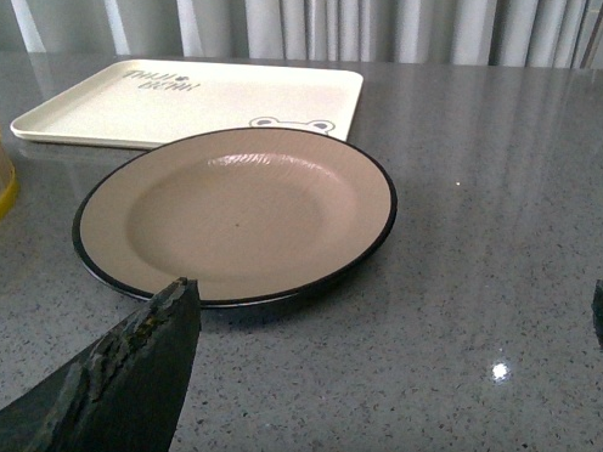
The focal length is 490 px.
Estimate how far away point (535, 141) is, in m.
0.55
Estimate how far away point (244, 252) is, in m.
0.35
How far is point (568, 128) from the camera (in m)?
0.59
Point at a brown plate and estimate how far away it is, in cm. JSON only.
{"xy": [261, 214], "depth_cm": 38.4}
